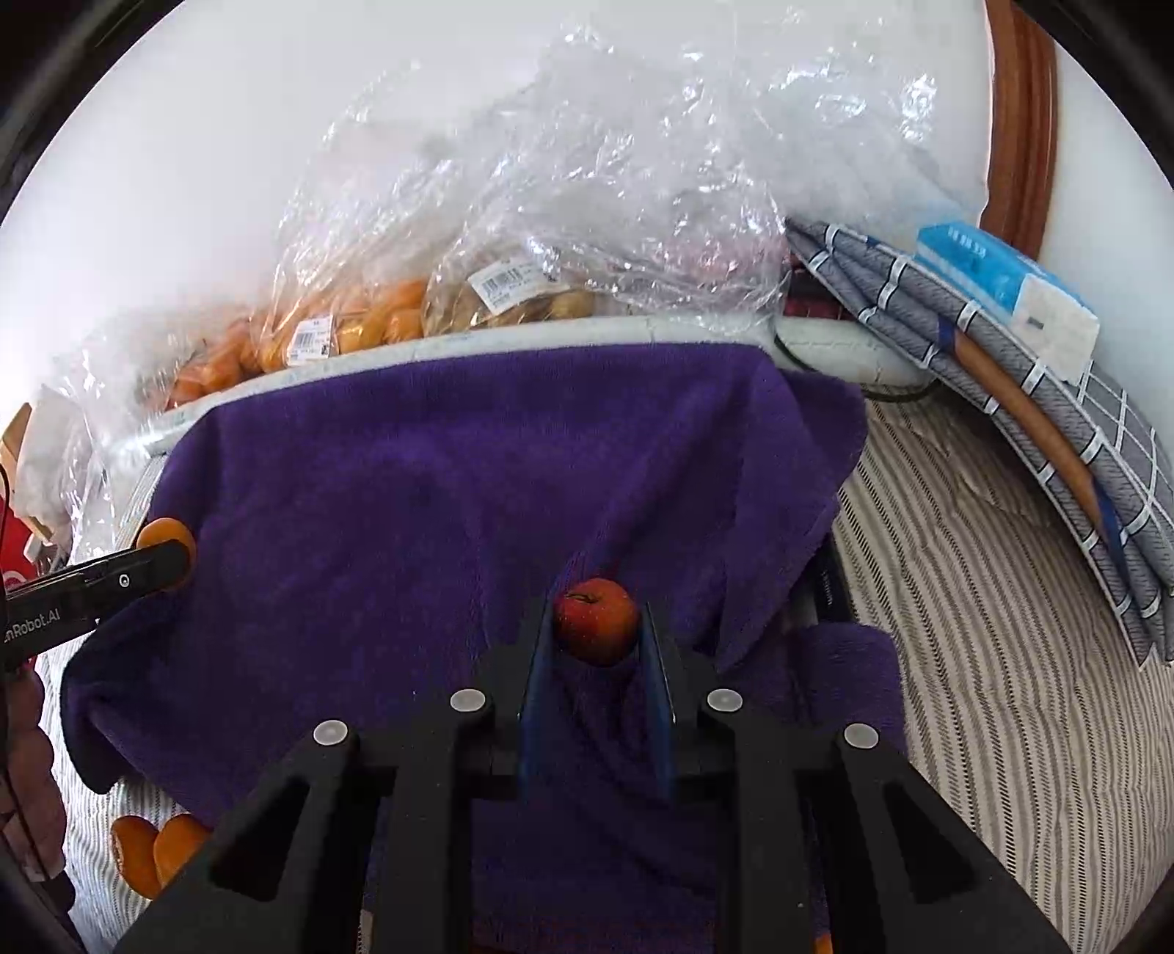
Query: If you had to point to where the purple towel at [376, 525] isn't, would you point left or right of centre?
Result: right
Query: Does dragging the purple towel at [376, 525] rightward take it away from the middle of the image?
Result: no
